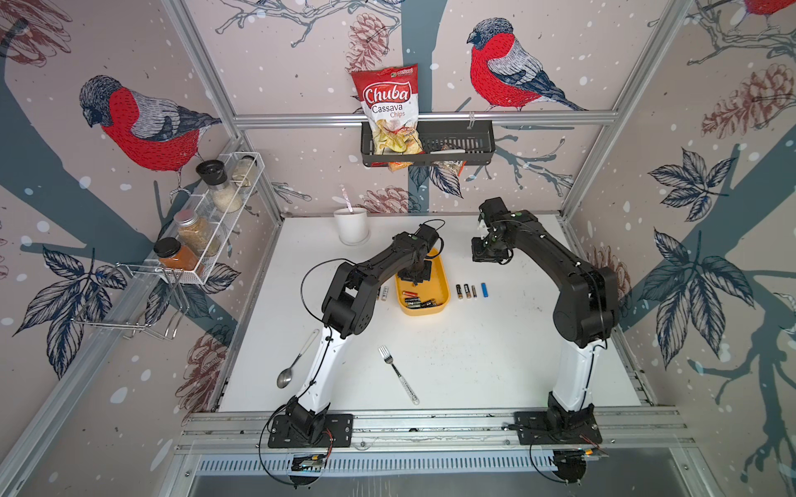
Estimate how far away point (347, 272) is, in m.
0.614
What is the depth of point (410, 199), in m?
1.242
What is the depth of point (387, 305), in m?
0.982
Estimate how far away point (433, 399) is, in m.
0.793
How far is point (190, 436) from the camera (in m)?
0.757
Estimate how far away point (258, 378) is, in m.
0.835
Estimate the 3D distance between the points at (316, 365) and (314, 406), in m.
0.087
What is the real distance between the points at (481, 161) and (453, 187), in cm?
28.4
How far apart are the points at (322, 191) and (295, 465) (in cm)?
85.3
